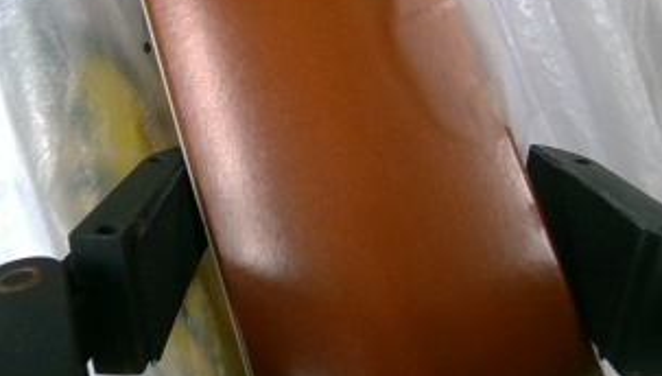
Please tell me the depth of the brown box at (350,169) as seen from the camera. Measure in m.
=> 0.082 m
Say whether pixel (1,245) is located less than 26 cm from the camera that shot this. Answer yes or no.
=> yes
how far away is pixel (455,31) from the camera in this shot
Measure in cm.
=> 8.3 cm
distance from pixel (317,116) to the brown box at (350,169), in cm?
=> 1.1 cm
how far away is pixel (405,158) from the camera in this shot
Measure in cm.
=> 8.2 cm
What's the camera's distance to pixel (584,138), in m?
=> 0.134 m
